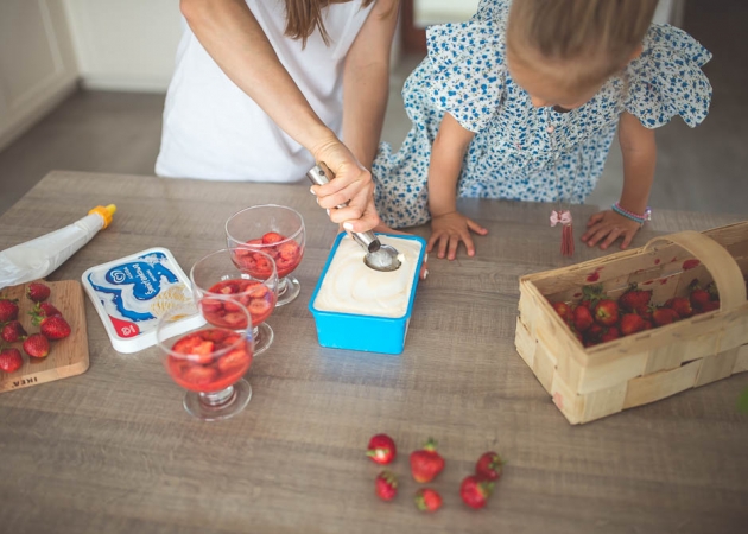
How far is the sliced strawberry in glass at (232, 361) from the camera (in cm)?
87.9
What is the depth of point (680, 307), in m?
1.000
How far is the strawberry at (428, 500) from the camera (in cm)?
81.6
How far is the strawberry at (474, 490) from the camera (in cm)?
81.7
